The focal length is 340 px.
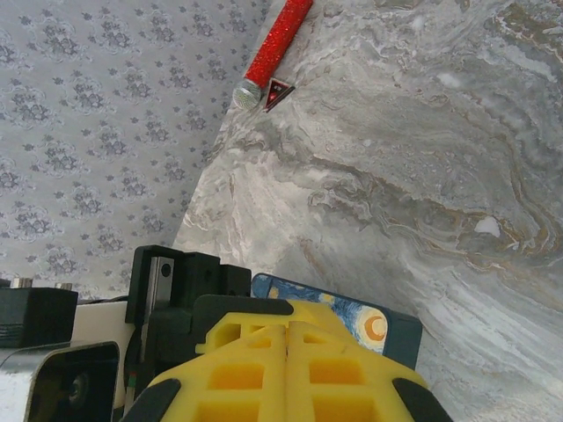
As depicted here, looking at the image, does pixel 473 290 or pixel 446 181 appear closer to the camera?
pixel 473 290

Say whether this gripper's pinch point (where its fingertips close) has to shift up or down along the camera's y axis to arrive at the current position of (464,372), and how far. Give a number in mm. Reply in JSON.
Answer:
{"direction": "down", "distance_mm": 105}

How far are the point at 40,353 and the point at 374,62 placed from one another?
0.488m

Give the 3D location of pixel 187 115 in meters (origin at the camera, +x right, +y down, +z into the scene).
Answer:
(-0.193, -0.192, 0.692)

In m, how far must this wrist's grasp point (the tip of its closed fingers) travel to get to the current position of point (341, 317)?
0.227

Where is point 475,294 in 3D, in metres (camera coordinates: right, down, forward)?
(0.174, 0.076, 0.309)

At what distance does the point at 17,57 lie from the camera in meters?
0.498

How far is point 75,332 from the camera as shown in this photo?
12.8 centimetres

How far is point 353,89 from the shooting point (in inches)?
19.05

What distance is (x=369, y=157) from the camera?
16.99 inches

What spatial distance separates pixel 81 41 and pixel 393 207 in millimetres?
546

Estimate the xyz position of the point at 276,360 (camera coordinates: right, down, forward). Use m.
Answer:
(-0.001, 0.031, 0.071)

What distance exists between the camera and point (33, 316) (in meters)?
0.108

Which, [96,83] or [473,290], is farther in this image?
[96,83]

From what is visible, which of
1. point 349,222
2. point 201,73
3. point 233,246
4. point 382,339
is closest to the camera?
point 382,339

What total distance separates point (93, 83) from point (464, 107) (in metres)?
0.559

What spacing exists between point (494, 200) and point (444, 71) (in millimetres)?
170

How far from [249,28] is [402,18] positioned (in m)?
0.386

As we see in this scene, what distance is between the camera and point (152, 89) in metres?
0.636

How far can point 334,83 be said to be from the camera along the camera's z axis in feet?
1.680

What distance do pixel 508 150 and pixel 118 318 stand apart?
0.354 meters

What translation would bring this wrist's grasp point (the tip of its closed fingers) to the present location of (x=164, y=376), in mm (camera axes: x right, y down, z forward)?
(-24, -4, -28)

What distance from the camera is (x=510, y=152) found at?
1.065ft

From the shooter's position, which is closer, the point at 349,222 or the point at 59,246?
the point at 349,222

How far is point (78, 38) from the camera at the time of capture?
1.777 feet

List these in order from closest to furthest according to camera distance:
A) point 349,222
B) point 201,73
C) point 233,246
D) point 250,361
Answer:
1. point 250,361
2. point 349,222
3. point 233,246
4. point 201,73

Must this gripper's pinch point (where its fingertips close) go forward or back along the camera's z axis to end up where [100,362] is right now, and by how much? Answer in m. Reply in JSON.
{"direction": "forward", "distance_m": 0.023}
